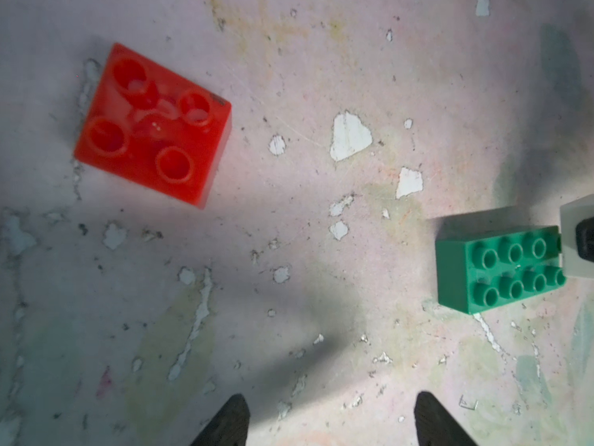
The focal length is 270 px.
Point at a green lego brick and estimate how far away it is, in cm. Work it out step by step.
Position in the image: (496, 269)
Edge pixels: (493, 232), (504, 304)
Span in the image = √((504 - 493)² + (304 - 232)²) = 73 px
Physical span ≈ 3.2 cm
Depth = focal length · physical span / span in the image = 270 · 3.2 / 73 = 11.8 cm
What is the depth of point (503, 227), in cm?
14.6
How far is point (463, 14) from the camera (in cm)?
12.7
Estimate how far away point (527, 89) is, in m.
0.14
